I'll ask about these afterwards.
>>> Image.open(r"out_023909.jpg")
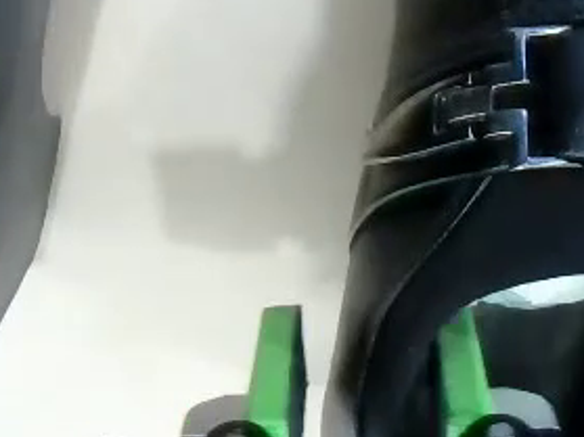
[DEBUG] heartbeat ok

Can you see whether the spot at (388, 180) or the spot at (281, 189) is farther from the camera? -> the spot at (281, 189)
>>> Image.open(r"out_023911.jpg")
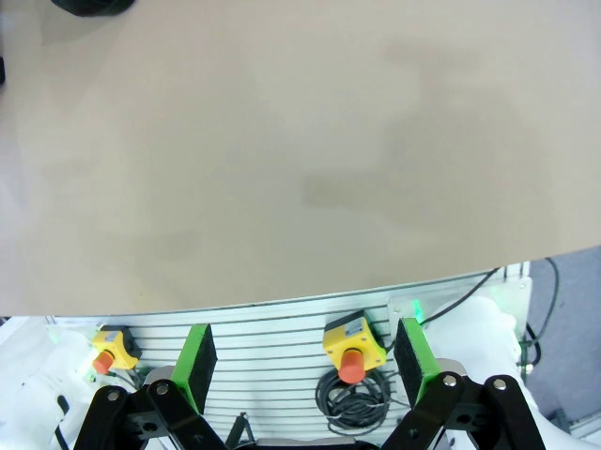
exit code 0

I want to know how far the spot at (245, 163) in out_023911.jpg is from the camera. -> ~311 millimetres
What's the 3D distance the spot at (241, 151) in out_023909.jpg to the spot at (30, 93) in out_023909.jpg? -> ~59 millimetres
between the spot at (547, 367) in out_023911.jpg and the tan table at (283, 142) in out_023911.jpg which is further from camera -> the spot at (547, 367) in out_023911.jpg
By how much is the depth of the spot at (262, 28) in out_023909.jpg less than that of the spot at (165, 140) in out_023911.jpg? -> 125 millimetres
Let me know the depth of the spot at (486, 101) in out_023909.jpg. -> ~114 millimetres
